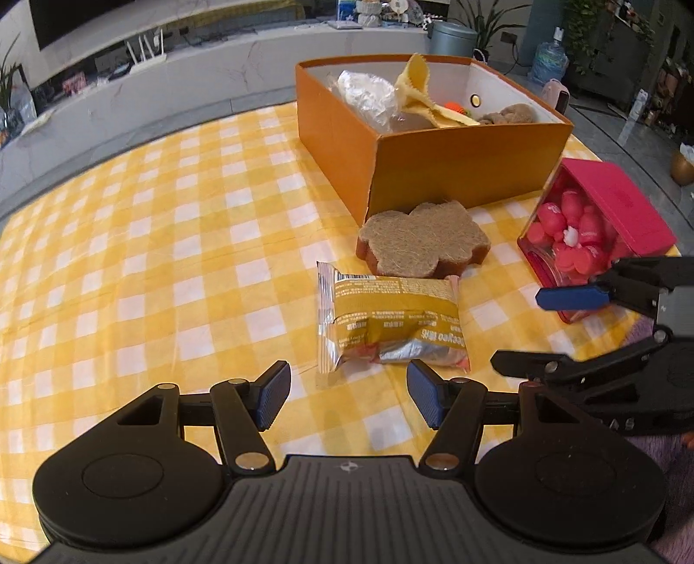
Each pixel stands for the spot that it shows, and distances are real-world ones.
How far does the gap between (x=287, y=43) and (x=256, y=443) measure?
1665 mm

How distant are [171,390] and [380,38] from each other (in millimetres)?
1790

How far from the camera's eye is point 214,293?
0.902ft

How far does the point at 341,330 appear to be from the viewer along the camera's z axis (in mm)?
224

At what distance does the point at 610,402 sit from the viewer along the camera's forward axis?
100 mm

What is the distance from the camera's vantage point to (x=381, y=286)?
0.239 meters

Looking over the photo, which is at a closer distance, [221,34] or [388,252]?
[388,252]

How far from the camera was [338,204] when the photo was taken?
0.340 metres

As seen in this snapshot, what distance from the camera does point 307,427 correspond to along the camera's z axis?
8.57 inches

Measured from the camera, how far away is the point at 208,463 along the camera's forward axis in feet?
0.186

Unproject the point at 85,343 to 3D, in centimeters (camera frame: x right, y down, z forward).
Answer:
(-25.6, 5.3, 23.7)

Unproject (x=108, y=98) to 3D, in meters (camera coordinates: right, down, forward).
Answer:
(-1.140, -0.910, 1.024)

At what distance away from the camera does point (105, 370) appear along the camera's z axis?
226mm

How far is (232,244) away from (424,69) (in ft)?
0.825

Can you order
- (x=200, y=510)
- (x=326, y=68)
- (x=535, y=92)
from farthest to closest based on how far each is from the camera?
(x=535, y=92), (x=326, y=68), (x=200, y=510)

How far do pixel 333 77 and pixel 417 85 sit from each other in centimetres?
14.3

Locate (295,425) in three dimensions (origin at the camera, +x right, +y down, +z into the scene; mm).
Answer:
(-37, 99, 218)

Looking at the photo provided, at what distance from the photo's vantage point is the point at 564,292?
0.634 feet

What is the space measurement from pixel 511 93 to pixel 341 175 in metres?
0.299

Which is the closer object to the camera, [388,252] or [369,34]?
[388,252]

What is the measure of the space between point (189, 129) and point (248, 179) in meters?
0.204

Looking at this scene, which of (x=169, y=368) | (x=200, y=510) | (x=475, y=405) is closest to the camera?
(x=200, y=510)

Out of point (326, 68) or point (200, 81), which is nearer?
point (326, 68)
